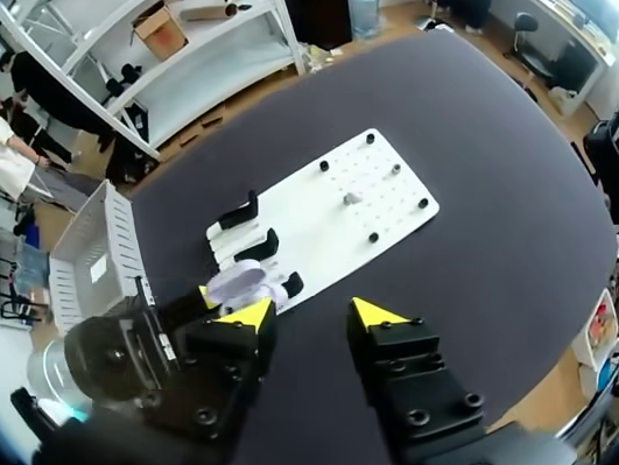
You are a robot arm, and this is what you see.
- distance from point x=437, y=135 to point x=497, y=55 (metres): 1.983
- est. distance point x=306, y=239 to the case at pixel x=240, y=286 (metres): 0.163
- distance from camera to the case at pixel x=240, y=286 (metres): 0.166
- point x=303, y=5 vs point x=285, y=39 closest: point x=303, y=5
